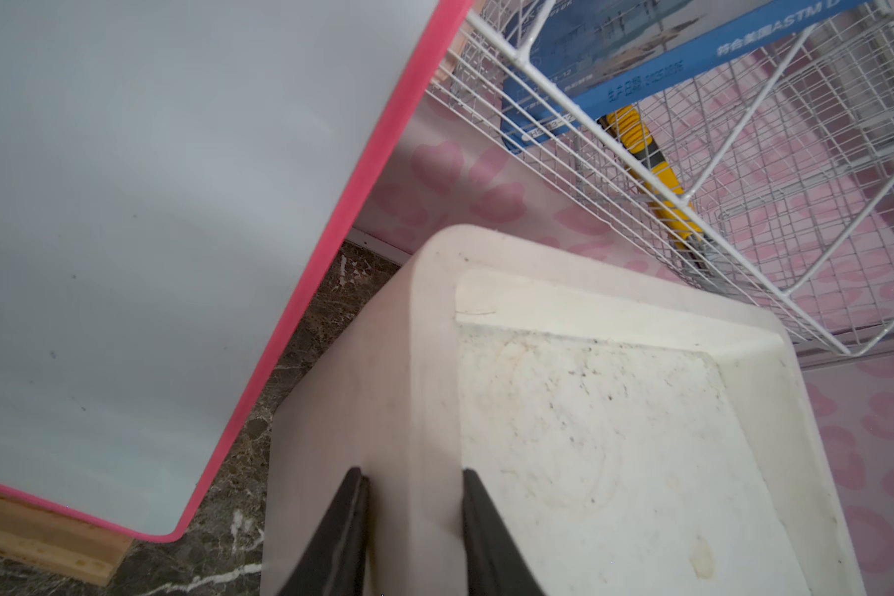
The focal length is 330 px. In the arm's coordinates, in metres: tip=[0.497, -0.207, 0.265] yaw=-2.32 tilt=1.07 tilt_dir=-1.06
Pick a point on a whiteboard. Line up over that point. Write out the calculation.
Whiteboard: pixel (102, 232)
Where the gripper would land: (413, 485)
Error right in the picture ≈ -0.094 m
Error up in the picture ≈ 0.060 m
Picture right, in the arm's axes = (cos(yaw), sin(yaw)) = (cos(-2.32), sin(-2.32)) = (-0.681, -0.732)
Picture up, in the arm's axes = (-sin(yaw), cos(yaw)) = (0.732, -0.681)
Move = error right * picture right + error up * picture up = -0.094 * (-0.681, -0.732) + 0.060 * (0.732, -0.681) = (0.108, 0.028) m
Target = tip + move = (0.497, -0.207) + (0.108, 0.028) = (0.605, -0.179) m
Length of the move = sqrt(0.108^2 + 0.028^2) = 0.112 m
Lined up already (within 0.02 m)? 0.112 >= 0.02, so no
